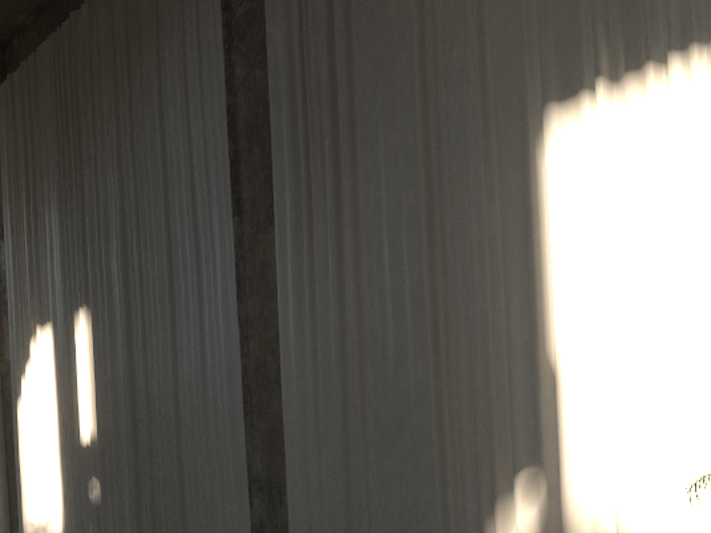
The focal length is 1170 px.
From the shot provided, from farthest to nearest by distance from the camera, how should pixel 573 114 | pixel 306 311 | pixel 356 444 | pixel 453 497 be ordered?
pixel 306 311 > pixel 356 444 > pixel 453 497 > pixel 573 114

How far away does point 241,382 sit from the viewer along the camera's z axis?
13.6 m

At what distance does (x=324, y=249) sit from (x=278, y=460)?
251cm

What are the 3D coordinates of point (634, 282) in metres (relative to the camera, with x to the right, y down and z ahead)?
(2.08, 0.13, 8.92)

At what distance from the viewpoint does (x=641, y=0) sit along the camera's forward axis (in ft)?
29.9

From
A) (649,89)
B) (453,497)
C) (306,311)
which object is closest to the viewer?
(649,89)

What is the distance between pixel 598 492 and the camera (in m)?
8.93

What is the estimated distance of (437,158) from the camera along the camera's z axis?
10.9 m

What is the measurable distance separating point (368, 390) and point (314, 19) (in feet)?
12.8

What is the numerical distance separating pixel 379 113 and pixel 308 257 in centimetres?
169

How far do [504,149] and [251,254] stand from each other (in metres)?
4.47

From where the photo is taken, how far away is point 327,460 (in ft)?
39.1

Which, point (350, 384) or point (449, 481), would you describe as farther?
point (350, 384)

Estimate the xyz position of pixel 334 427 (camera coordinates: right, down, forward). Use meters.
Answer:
(-0.22, 1.63, 11.97)

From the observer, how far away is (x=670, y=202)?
8778mm

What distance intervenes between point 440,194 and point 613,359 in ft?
8.58

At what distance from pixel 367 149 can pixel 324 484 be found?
3.37m

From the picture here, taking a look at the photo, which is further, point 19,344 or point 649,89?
point 19,344

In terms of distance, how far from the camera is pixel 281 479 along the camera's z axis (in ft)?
42.7

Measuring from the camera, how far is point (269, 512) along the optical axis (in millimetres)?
13165

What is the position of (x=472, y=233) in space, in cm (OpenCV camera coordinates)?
(101, -27, 1042)

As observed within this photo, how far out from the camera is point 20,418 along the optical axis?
1939cm
